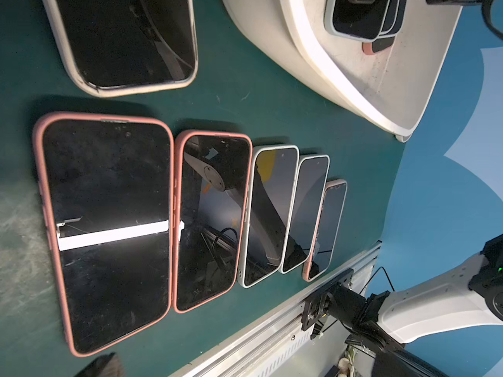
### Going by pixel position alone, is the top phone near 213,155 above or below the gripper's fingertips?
above

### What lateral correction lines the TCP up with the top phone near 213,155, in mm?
left 28 millimetres

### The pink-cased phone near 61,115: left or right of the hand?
left

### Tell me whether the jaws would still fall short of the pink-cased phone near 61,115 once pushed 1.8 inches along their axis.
yes

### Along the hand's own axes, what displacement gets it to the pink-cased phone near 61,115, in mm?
left 93 millimetres, then up 69 millimetres, then forward 73 millimetres

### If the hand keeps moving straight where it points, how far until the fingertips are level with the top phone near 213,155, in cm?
approx. 14 centimetres

